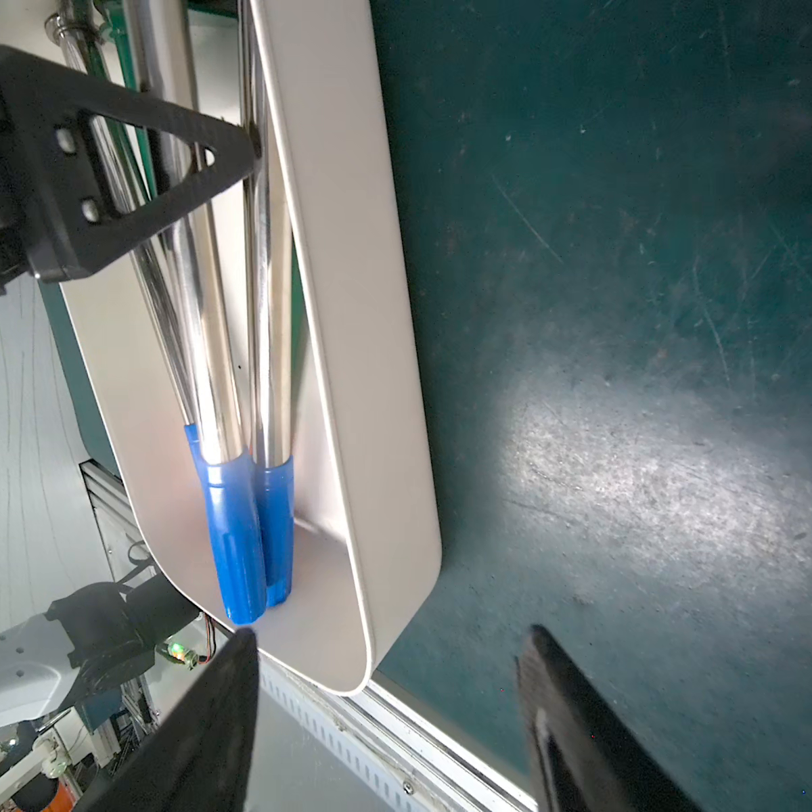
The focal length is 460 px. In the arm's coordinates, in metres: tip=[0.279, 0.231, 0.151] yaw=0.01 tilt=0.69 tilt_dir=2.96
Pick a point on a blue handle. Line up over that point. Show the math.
Blue handle: at (225, 480)
Spot straight below the gripper: (587, 433)
Gap right in the image ≈ -0.161 m
Gap up in the image ≈ -0.045 m
Image right, in the arm's axes = (cos(yaw), sin(yaw)) = (cos(0.01), sin(0.01)) = (1.000, 0.010)
Image up, in the arm's axes = (-sin(yaw), cos(yaw)) = (-0.010, 1.000)
Move = gap right * image right + gap up * image up = -0.161 * (1.000, 0.010) + (-0.045) * (-0.010, 1.000) = (-0.161, -0.047) m
Goal = tip + move = (0.279, 0.231) + (-0.161, -0.047) = (0.118, 0.184) m
Distance to move = sqrt((-0.161)^2 + (-0.047)^2) = 0.168 m
Already lined up (within 0.02 m)? 0.168 >= 0.02, so no
